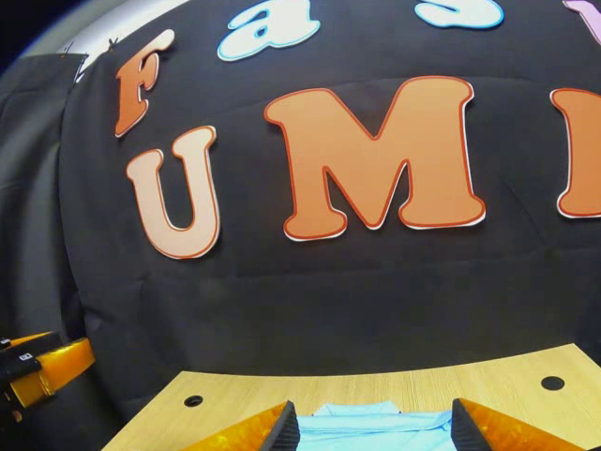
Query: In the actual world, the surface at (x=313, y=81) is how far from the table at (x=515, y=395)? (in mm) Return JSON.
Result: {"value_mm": 826}
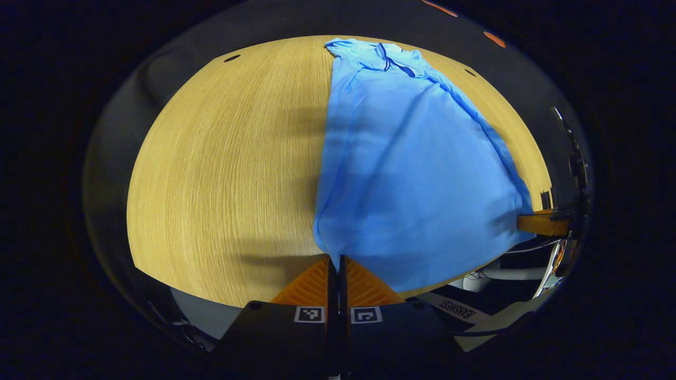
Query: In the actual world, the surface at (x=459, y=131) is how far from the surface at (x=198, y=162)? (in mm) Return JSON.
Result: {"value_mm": 397}
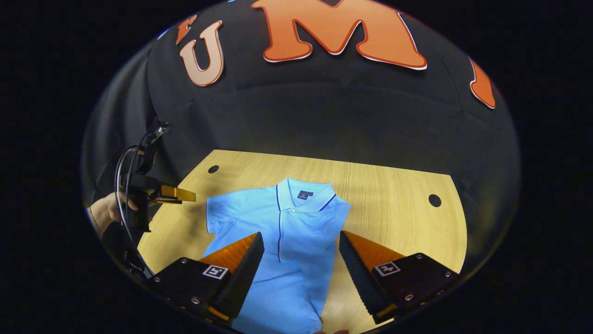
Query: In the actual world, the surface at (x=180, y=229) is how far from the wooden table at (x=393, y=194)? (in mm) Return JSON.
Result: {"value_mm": 689}
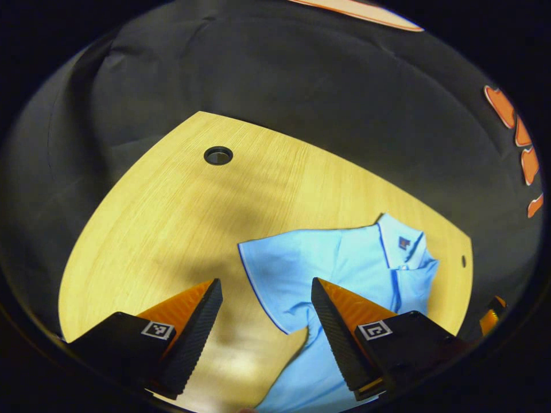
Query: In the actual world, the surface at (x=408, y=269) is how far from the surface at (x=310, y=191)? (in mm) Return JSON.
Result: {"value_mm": 272}
